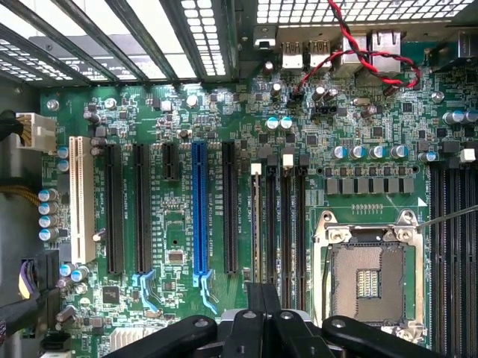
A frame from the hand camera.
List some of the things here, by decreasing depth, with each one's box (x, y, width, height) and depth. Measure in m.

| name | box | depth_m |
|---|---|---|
| green computer motherboard | [41, 67, 435, 291] | 0.206 |
| black PCIe slot | [266, 166, 11, 119] | 0.205 |
| silver blue capacitor | [38, 227, 22, 15] | 0.204 |
| silver blue capacitor | [70, 266, 19, 17] | 0.203 |
| silver blue capacitor | [38, 189, 21, 12] | 0.203 |
| silver blue capacitor | [60, 263, 16, 14] | 0.203 |
| black PCIe slot | [104, 145, 21, 129] | 0.202 |
| black PCIe slot | [280, 169, 12, 140] | 0.202 |
| silver blue capacitor | [57, 146, 12, 13] | 0.202 |
| silver blue capacitor | [38, 202, 20, 14] | 0.201 |
| black PCIe slot | [133, 144, 19, 129] | 0.200 |
| black PCIe slot | [222, 141, 16, 133] | 0.199 |
| silver blue capacitor | [332, 146, 15, 14] | 0.197 |
| silver blue capacitor | [350, 145, 16, 14] | 0.197 |
| silver blue capacitor | [369, 145, 16, 15] | 0.196 |
| silver blue capacitor | [442, 110, 23, 15] | 0.196 |
| silver blue capacitor | [390, 145, 19, 14] | 0.196 |
| black PCIe slot | [296, 167, 11, 143] | 0.196 |
| white PCI slot | [69, 136, 27, 128] | 0.195 |
| silver blue capacitor | [418, 151, 20, 12] | 0.195 |

